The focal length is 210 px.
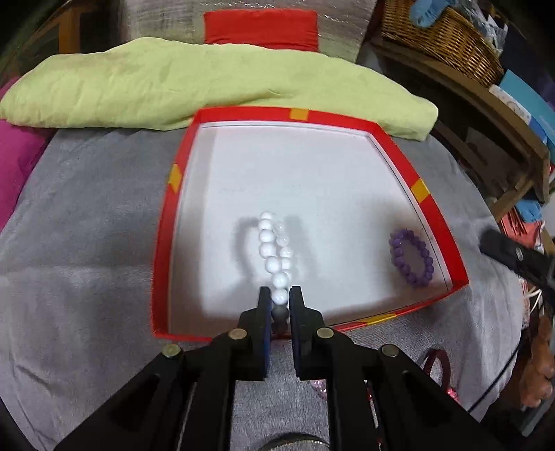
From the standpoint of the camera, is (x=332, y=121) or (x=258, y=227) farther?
(x=332, y=121)

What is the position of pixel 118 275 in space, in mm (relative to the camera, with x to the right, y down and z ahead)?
(-124, 29, 131)

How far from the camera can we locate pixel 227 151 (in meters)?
0.218

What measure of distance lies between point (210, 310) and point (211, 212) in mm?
80

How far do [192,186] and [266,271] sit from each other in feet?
0.349

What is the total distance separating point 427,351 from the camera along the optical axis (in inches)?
5.10

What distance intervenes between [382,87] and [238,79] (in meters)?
0.276

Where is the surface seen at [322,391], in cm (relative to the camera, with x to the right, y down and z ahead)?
(2.9, 10.0, 11.0)

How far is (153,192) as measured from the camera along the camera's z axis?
179mm

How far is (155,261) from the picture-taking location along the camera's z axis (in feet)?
0.378

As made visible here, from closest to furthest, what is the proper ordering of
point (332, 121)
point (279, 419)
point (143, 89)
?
point (279, 419), point (143, 89), point (332, 121)

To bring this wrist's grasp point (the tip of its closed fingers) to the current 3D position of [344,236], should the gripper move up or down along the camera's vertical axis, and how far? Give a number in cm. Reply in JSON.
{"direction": "up", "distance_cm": 3.6}

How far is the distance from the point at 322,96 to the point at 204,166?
8.79 inches

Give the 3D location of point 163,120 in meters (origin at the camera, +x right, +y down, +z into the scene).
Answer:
(-0.152, -0.157, 0.223)

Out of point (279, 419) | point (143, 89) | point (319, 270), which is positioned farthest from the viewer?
point (143, 89)

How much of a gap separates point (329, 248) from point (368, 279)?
41 mm

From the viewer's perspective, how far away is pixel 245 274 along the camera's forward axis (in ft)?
0.472

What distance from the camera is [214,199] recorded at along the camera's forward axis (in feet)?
0.583

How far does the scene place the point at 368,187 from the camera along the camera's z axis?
21.7cm

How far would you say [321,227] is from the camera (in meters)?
0.177

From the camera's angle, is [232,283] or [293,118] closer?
[232,283]

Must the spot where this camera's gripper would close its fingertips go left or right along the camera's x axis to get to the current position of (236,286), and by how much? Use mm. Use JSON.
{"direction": "left", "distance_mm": 27}

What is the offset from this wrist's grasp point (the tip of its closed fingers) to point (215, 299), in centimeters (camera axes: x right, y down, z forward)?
(-4.0, 0.6, 0.1)

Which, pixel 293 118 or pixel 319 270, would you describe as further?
pixel 293 118

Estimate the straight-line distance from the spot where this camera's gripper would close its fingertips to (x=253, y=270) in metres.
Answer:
0.026

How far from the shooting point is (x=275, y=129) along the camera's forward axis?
253mm
